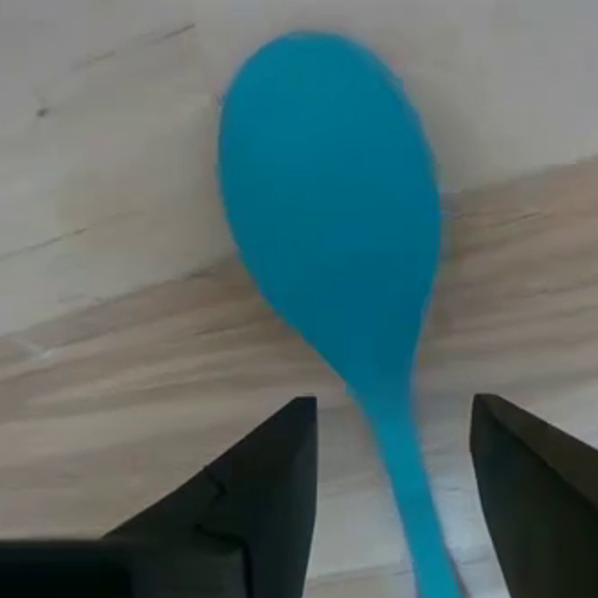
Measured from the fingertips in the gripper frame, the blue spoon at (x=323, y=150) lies 1.5cm left, 4.9cm up and 1.0cm forward.
